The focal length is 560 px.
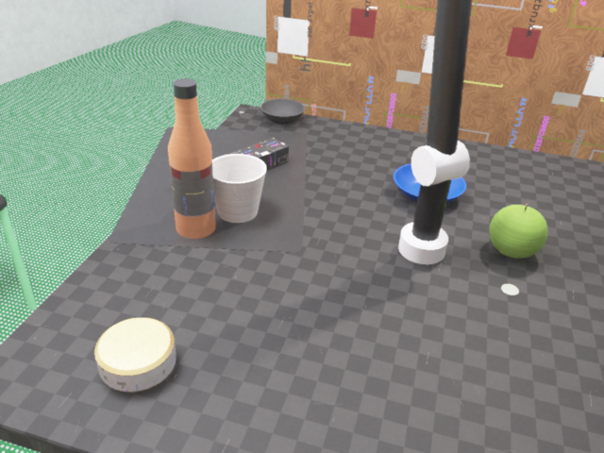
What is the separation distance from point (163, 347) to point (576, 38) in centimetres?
106.9

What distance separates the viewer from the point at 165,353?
0.606 metres

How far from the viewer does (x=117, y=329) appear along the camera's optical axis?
630 millimetres

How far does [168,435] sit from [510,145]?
3.573ft

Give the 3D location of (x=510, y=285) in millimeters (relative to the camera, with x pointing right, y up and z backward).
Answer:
(290, -82, -776)

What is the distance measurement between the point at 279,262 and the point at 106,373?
0.954 feet

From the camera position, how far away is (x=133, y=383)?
23.28 inches

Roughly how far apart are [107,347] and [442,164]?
459 mm

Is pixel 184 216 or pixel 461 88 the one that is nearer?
pixel 461 88

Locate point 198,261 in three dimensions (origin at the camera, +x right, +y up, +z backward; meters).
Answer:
(-0.147, -0.050, -0.791)

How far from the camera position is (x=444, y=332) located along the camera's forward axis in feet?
2.291

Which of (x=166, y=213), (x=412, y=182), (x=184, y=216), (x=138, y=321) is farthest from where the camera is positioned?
(x=412, y=182)

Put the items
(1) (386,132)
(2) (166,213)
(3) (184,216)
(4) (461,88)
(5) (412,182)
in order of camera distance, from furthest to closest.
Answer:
(1) (386,132), (5) (412,182), (2) (166,213), (3) (184,216), (4) (461,88)

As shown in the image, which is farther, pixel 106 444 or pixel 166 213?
pixel 166 213

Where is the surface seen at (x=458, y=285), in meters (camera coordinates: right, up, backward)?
(0.217, -0.082, -0.774)

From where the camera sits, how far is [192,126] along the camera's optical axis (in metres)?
0.746

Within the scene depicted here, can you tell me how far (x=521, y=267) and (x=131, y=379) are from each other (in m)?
0.559

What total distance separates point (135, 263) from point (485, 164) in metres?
0.677

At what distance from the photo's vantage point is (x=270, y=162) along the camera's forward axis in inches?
39.63

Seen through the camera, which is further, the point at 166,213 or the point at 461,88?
the point at 166,213

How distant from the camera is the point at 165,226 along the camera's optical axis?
85.8 cm

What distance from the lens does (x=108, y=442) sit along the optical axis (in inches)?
21.79

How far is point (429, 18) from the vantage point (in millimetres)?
1239
